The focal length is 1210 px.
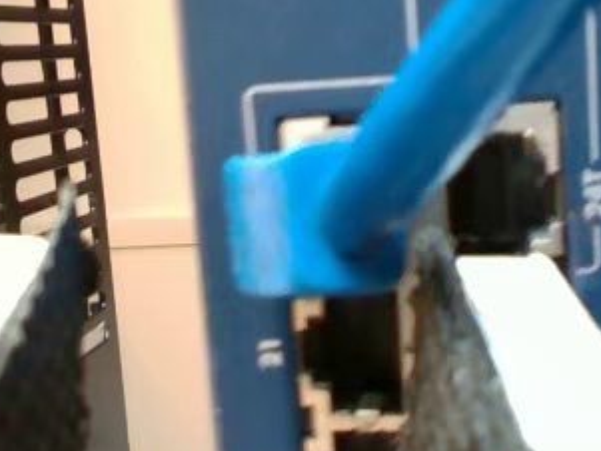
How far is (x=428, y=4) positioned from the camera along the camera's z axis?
0.367 ft

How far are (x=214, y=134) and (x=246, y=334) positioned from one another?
2.1 centimetres

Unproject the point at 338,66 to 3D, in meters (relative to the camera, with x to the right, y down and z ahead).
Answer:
(0.004, -0.015, 0.114)

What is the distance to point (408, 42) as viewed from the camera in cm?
11.3

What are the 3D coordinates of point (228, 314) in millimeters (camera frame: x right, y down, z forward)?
(-7, 9, 124)

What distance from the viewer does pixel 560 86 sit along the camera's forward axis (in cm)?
11.1

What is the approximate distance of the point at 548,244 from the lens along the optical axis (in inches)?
4.54

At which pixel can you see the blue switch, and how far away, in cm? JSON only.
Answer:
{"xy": [218, 4], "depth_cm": 11.5}

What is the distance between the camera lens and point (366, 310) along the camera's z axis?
12.6 centimetres

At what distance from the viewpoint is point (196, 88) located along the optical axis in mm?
117

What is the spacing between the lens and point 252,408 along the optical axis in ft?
0.412

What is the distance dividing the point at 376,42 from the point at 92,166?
0.443 m

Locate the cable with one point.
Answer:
[516, 4]

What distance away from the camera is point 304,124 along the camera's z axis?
116 millimetres
